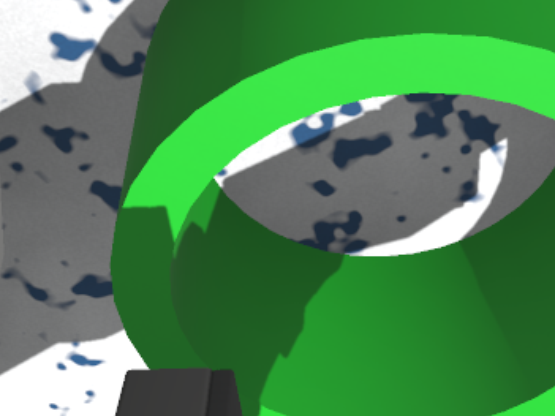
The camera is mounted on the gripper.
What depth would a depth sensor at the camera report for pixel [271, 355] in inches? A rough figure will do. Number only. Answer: 7
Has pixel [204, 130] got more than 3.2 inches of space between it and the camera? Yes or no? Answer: yes
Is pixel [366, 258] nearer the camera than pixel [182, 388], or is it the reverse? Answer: pixel [182, 388]
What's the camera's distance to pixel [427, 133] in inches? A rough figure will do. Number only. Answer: 8
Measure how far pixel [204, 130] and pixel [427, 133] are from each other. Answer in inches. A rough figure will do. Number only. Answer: 3
